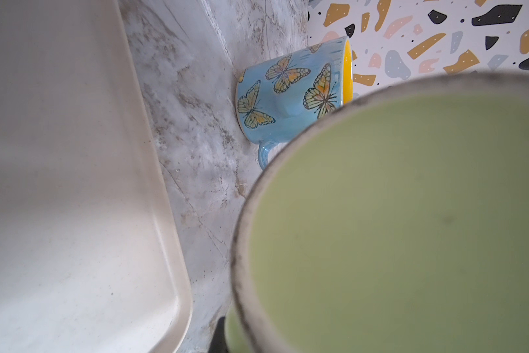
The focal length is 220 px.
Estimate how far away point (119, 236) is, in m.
0.141
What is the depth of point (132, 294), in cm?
15.2
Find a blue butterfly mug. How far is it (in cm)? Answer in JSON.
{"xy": [287, 98], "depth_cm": 21.2}
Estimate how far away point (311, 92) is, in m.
0.200
